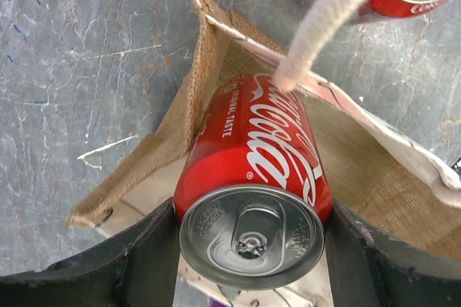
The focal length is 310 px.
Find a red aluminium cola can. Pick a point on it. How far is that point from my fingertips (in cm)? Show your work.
Where the fingertips would meet: at (253, 201), depth ≈ 14.9 cm
Red aluminium cola can: at (252, 199), depth ≈ 10.8 cm
Ahead = object depth - fingertip depth = 10.8 - 14.9 = -4.1 cm
Right of the fingertips ≈ 0.0 cm
Down from the fingertips ≈ -0.6 cm
Distance = sqrt(ahead^2 + right^2 + down^2) = sqrt((-4.1)^2 + 0.0^2 + (-0.6)^2) = 4.1 cm
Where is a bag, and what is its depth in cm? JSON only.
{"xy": [379, 173], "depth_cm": 30.4}
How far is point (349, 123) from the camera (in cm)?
29.4
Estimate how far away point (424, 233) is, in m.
0.207
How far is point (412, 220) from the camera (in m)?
0.223
